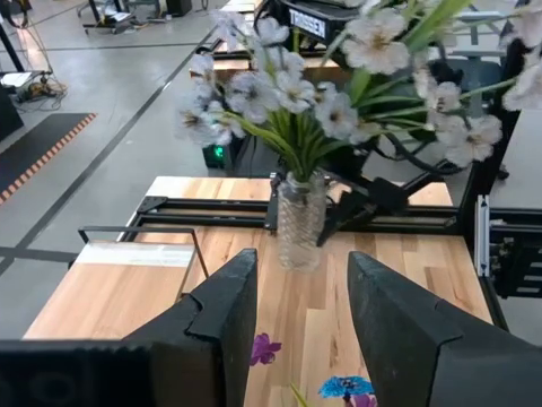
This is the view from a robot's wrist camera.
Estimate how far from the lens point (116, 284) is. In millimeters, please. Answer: about 555 mm
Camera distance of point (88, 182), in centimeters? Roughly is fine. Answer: about 253 cm
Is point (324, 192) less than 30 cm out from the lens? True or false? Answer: false
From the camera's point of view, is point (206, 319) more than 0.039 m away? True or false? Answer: true
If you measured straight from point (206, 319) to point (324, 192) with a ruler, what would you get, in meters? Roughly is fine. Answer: about 0.35 m
